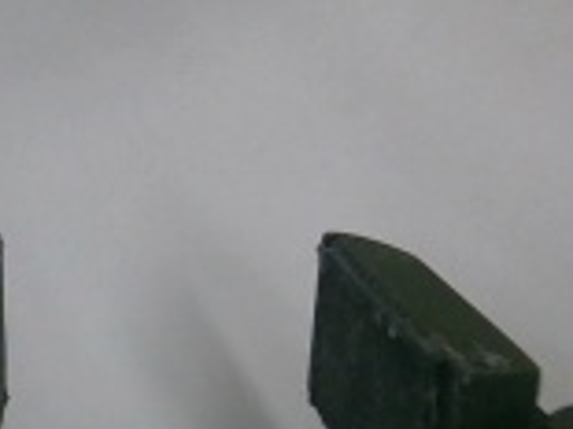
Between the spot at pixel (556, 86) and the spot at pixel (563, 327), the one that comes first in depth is the spot at pixel (563, 327).
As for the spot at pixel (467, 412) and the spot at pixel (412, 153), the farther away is the spot at pixel (412, 153).
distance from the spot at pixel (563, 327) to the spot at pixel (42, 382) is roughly 92 millimeters
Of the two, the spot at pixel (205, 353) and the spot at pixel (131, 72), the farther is the spot at pixel (131, 72).
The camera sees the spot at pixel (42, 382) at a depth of 144 millimeters.
